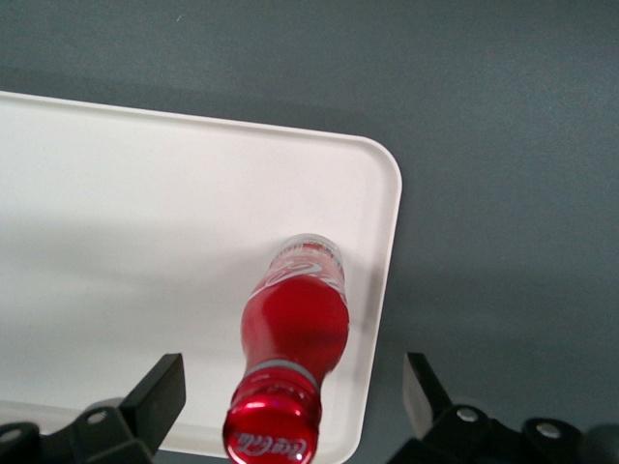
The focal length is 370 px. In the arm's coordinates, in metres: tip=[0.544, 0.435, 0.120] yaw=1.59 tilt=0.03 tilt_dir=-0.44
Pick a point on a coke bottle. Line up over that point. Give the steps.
Coke bottle: pixel (296, 328)
Spot straight below the gripper: (290, 360)
Offset right in the image: about 0.003 m
Offset up in the image: about 0.016 m
Image right, in the arm's axes = (cos(yaw), sin(yaw)) = (cos(1.59), sin(1.59)) = (-0.019, 1.000)
Image up, in the arm's axes = (-sin(yaw), cos(yaw)) = (-1.000, -0.019)
Move = offset right * image right + offset up * image up = 0.003 * (-0.019, 1.000) + 0.016 * (-1.000, -0.019) = (-0.016, 0.003) m
New position = tip + move = (0.544, 0.435) + (-0.016, 0.003) = (0.528, 0.438) m
Length of the move = sqrt((-0.016)^2 + 0.003^2) = 0.016 m
Lined up already (within 0.02 m)? 0.016 < 0.02, so yes
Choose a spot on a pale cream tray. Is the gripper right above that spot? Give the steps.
Pale cream tray: pixel (145, 194)
Spot straight below the gripper: (290, 360)
Offset right in the image: about -0.120 m
Offset up in the image: about 0.063 m
Image right, in the arm's axes = (cos(yaw), sin(yaw)) = (cos(1.59), sin(1.59)) = (-0.019, 1.000)
Image up, in the arm's axes = (-sin(yaw), cos(yaw)) = (-1.000, -0.019)
Move = offset right * image right + offset up * image up = -0.120 * (-0.019, 1.000) + 0.063 * (-1.000, -0.019) = (-0.061, -0.121) m
New position = tip + move = (0.544, 0.435) + (-0.061, -0.121) = (0.483, 0.314) m
Length of the move = sqrt((-0.061)^2 + (-0.121)^2) = 0.136 m
Lined up (within 0.02 m)? 0.136 >= 0.02, so no
